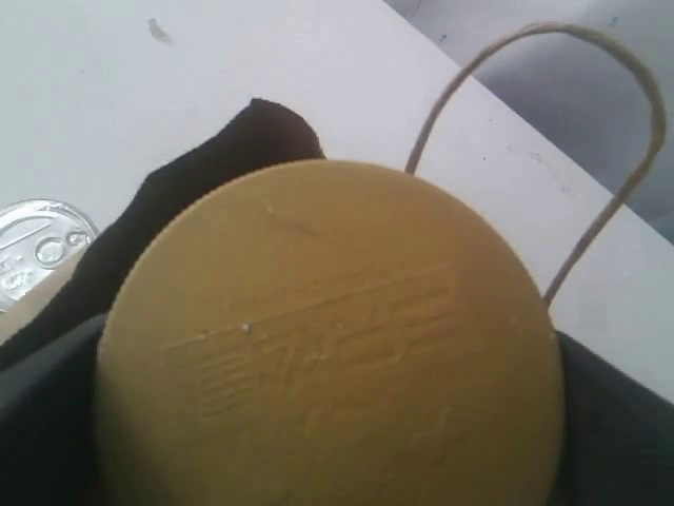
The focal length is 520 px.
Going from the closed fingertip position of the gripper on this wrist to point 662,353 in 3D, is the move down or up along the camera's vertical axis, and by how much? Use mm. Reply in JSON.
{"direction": "down", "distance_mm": 82}

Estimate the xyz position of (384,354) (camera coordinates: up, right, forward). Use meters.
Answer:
(-0.017, 0.007, 0.072)

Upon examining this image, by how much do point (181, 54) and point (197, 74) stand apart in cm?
2.7

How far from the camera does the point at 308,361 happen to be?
0.07 metres

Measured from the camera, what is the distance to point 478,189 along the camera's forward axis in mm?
529

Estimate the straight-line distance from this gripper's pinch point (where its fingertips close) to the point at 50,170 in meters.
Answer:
0.42

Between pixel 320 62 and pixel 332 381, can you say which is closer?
pixel 332 381

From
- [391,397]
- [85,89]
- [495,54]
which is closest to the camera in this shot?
[391,397]

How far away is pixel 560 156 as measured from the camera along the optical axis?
1.835ft

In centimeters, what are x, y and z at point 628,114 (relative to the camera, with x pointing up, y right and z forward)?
(12.8, 32.4, 58.0)

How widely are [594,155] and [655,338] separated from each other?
25.2 cm

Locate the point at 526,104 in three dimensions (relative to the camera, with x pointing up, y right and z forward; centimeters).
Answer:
(15.9, 24.1, 66.1)

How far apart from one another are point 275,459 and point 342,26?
560 mm

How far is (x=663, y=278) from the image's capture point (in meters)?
0.51

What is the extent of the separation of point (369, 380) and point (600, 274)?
506mm

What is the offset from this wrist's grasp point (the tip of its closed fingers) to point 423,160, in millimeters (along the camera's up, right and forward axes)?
(103, 91, 409)

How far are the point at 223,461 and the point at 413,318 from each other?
0.03 metres

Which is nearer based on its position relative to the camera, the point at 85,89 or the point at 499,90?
the point at 85,89

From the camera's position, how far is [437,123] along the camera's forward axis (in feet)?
1.80

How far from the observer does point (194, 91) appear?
19.83 inches

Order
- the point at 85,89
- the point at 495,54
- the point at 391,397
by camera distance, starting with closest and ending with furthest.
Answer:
the point at 391,397 < the point at 85,89 < the point at 495,54

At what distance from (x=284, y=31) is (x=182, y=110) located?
5.60 inches

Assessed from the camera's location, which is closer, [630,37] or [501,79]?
[630,37]

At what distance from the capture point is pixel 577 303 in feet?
1.63

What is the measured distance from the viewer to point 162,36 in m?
0.52

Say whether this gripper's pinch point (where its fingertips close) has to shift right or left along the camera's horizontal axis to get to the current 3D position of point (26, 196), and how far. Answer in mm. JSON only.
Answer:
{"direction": "left", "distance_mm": 260}

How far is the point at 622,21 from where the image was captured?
51.2cm
